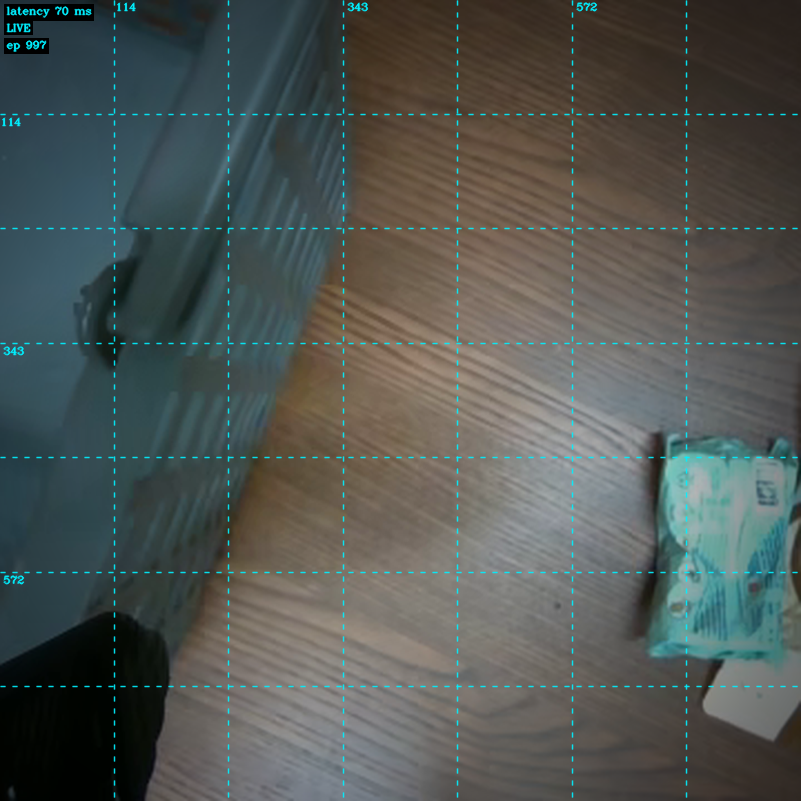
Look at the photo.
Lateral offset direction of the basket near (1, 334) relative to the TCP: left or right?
I'm going with left.
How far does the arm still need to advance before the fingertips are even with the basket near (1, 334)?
28.1 centimetres forward.
